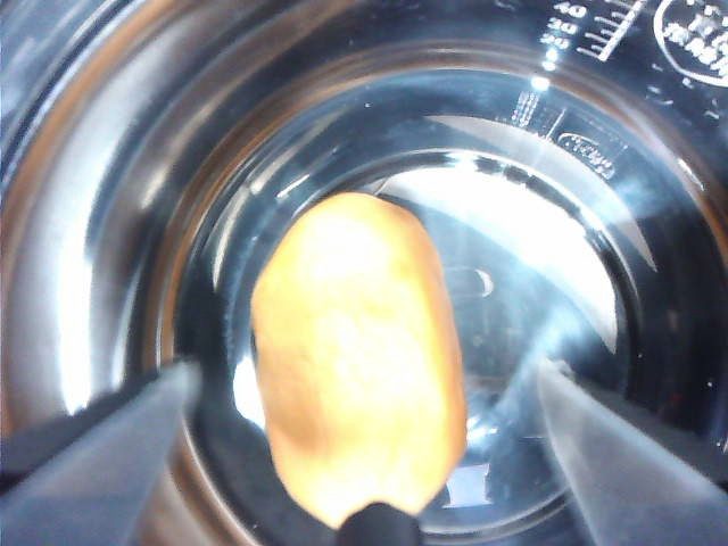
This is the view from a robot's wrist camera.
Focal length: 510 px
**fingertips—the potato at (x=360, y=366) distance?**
roughly 1.2 cm

